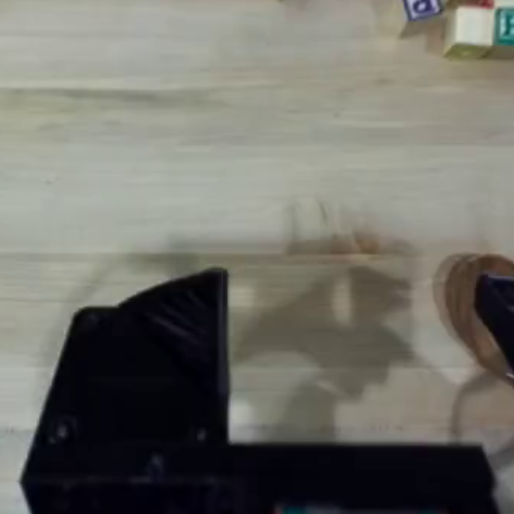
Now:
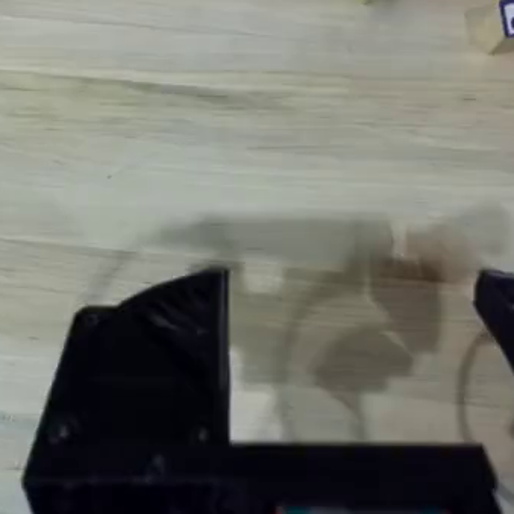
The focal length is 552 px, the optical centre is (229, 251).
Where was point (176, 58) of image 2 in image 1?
[104, 63]
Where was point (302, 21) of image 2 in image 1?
[222, 21]
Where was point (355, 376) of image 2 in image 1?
[305, 353]
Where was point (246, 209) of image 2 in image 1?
[185, 202]
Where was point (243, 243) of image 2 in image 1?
[186, 235]
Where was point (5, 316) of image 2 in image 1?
out of view
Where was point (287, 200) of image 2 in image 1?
[224, 190]
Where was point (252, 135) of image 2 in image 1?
[184, 131]
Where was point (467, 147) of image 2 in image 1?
[388, 126]
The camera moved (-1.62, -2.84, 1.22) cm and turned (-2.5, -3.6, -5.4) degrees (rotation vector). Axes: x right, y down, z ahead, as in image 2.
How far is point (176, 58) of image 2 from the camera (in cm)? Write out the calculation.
In image 1: (104, 63)
Lens distortion: small
With the camera's turn undone = (104, 63) rotated by (2.5, 3.6, 5.4) degrees = (158, 29)
Shift in y = 29 − 58 = -29 px
Pixels from centre = 29 − 251 = -222 px
Depth = (focal length × move down − pixels from centre × move ahead) ÷ shift = (552 × (-2.84) − (-222) × 1.22) ÷ (-29) = (-1567.68 − (-270.84)) ÷ (-29) = -1296.84 ÷ (-29) = 44.7 cm
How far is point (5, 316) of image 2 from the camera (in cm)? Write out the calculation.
In image 1: out of view, so can't triangulate
Depth by eye ≈ 43.8 cm
